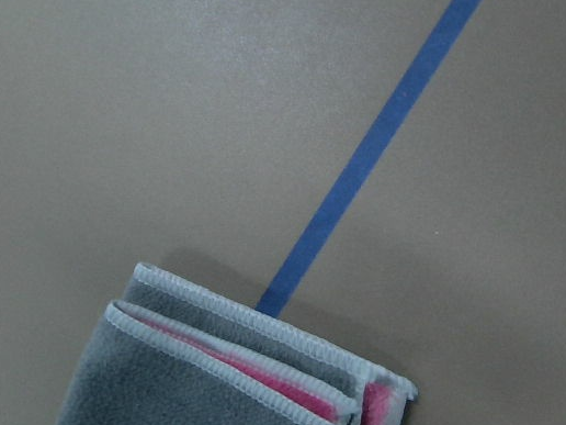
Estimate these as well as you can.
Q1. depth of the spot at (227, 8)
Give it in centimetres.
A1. 23.7 cm

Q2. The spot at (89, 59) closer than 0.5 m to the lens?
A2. Yes

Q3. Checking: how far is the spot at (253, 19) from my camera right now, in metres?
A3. 0.232 m

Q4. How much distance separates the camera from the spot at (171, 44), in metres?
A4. 0.243 m

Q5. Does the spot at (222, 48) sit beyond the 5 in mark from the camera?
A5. Yes

